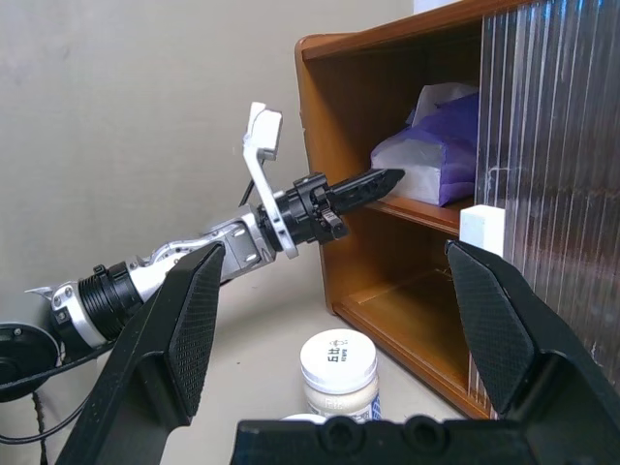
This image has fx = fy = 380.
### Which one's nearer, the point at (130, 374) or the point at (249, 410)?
the point at (130, 374)

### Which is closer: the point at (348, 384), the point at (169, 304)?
the point at (169, 304)

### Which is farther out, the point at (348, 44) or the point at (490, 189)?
the point at (348, 44)

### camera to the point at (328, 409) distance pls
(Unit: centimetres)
about 25.0 centimeters

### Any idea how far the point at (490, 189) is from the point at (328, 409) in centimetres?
about 17.3 centimeters

